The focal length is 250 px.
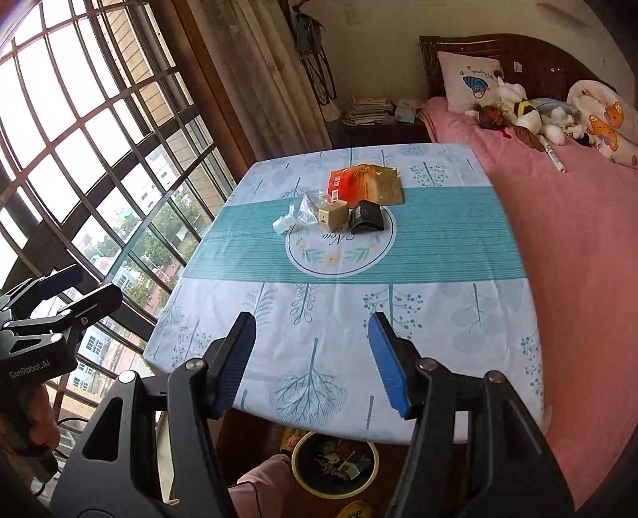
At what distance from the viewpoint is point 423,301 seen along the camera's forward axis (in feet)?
1.001

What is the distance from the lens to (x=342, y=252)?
0.405 m

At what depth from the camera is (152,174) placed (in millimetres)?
638

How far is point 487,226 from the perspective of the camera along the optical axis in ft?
1.135

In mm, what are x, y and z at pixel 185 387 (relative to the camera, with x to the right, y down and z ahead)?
(-40, 44, 61)

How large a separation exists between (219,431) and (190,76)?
1.376 m

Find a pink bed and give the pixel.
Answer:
(578, 223)

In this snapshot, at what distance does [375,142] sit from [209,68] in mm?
880

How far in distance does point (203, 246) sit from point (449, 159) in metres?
0.621

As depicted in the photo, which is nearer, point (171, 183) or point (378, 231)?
point (378, 231)

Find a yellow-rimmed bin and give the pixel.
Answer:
(335, 464)

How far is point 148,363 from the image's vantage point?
370 mm

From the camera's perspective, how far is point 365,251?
392 mm

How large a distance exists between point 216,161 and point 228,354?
3.334 ft

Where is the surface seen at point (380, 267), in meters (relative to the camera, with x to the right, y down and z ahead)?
(0.103, 0.027, 0.363)

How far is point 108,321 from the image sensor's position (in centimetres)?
50.4

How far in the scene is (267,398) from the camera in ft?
0.902

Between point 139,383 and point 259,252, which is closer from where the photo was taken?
point 139,383
